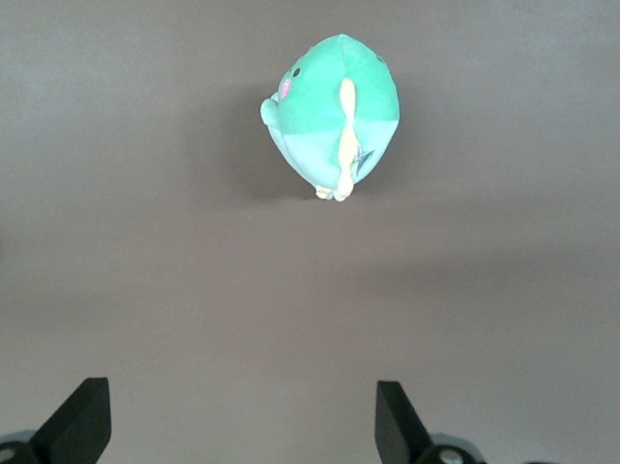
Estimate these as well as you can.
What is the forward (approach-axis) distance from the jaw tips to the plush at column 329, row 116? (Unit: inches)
Close to 8.1 inches.
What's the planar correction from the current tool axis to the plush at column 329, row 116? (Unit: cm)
Move the gripper 5.4 centimetres right and 12.3 centimetres up.
